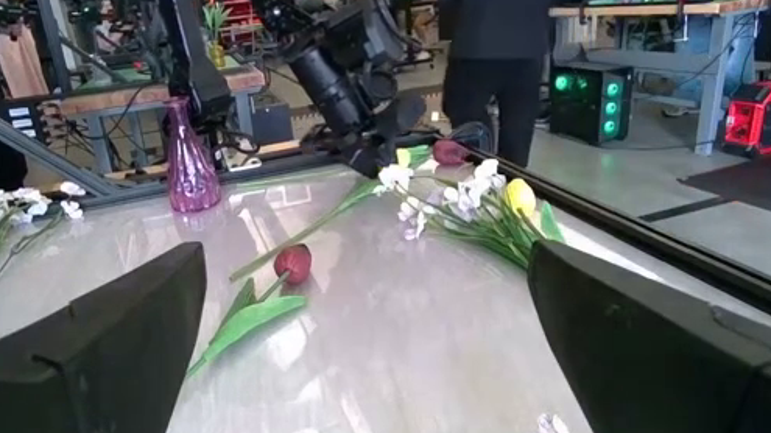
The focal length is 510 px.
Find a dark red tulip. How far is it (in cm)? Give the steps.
Position in the image: (292, 262)
Endpoints: (292, 245), (292, 284)
Apparent size = 284 - 245 = 39 px
Actual size ≈ 3.6 cm
Distance = focal length · actual size / apparent size = 510 · 3.6 / 39 = 47.1 cm
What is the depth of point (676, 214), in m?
2.24
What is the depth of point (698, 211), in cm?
224.5
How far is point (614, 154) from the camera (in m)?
3.09
